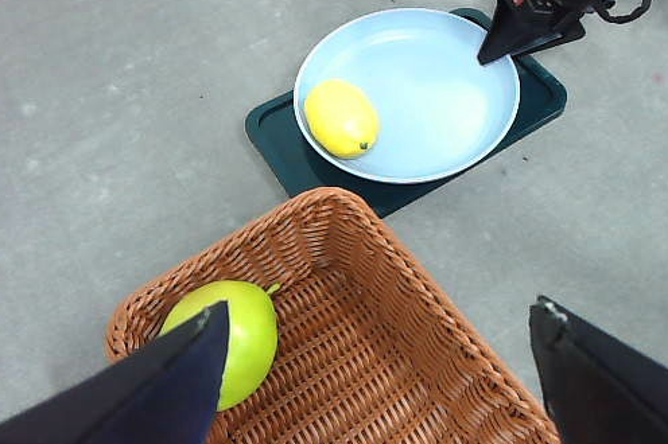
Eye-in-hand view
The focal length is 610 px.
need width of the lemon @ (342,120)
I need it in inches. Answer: 2.2 inches or so.
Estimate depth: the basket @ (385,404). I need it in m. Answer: Approximately 0.115 meters.
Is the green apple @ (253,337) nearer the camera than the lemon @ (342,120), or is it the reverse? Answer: The green apple is nearer.
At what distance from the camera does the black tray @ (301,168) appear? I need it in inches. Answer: About 21.5 inches.
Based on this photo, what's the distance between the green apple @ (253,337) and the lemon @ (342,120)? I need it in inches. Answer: My estimate is 7.9 inches.
